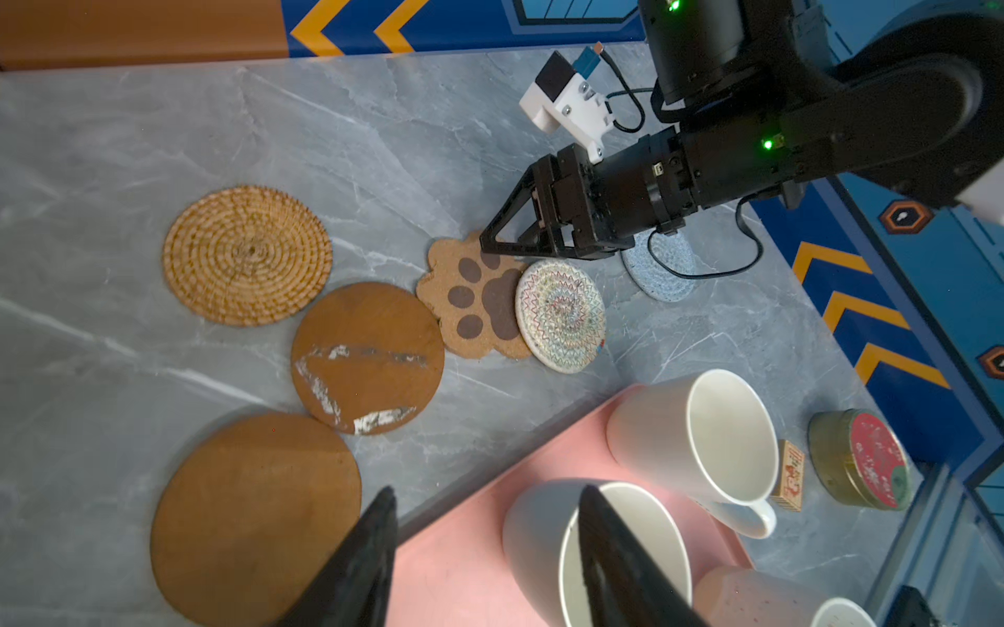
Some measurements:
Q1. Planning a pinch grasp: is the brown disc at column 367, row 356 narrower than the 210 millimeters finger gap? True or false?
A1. True.

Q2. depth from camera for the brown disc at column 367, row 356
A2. Around 264 millimeters.

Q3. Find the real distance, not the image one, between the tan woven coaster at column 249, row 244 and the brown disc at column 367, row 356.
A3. Around 119 millimeters.

